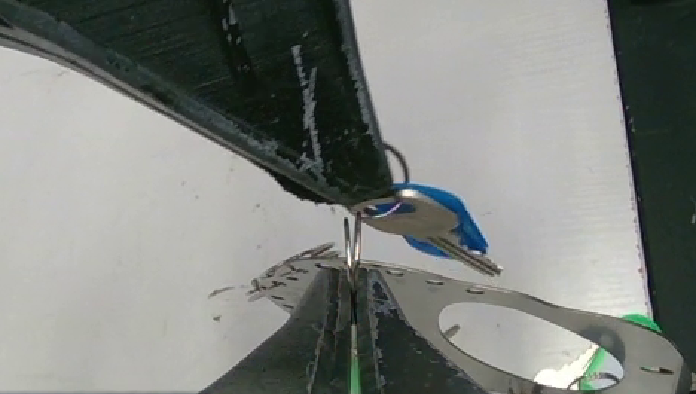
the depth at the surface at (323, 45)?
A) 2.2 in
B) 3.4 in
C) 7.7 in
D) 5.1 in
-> D
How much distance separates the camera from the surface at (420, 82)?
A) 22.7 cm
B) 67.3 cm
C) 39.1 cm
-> C
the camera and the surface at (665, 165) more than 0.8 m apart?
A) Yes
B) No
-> B
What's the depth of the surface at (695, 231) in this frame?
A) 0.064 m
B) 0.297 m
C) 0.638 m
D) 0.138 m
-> B
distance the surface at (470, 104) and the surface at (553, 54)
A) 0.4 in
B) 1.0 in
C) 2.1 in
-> C
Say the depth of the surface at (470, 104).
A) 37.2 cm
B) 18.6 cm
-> A
